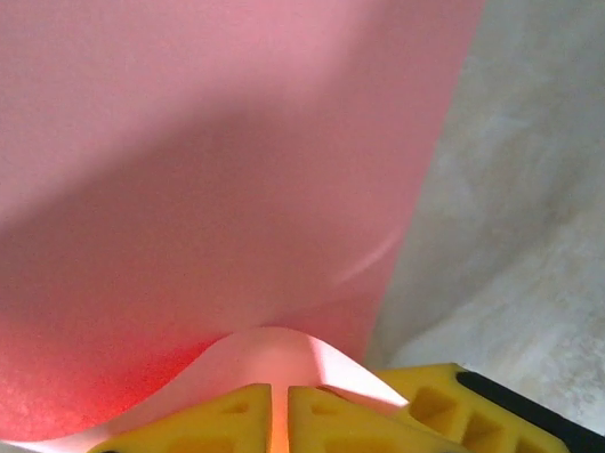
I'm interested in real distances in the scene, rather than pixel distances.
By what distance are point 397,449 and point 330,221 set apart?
0.048 meters

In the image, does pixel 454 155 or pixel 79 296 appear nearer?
pixel 79 296

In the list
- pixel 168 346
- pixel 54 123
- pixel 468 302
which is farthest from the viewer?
pixel 468 302

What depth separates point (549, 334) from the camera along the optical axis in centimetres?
23.0

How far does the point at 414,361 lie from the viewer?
15.3 cm

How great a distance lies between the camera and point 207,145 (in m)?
0.074

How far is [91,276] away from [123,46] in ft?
0.117

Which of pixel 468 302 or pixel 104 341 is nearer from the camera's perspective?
pixel 104 341

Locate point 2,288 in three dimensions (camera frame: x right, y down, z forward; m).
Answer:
(-0.044, 0.009, 0.063)

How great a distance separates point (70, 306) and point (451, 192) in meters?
0.096

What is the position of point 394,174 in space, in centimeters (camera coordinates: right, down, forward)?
(2.1, -1.2, 10.5)

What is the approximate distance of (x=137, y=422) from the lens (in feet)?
0.234

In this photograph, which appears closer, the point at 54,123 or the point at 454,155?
the point at 54,123

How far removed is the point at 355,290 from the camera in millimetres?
115

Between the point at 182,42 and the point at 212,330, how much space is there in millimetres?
55

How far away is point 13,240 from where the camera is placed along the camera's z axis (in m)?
0.061

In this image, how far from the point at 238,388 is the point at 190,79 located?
5.8 centimetres

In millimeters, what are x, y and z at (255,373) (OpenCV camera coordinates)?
(-9, 28, 85)

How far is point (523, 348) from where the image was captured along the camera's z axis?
0.705 feet

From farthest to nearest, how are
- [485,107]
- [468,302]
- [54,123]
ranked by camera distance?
1. [468,302]
2. [485,107]
3. [54,123]

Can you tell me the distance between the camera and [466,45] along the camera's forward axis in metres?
0.102

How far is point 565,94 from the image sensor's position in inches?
5.37

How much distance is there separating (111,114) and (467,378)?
10.5cm
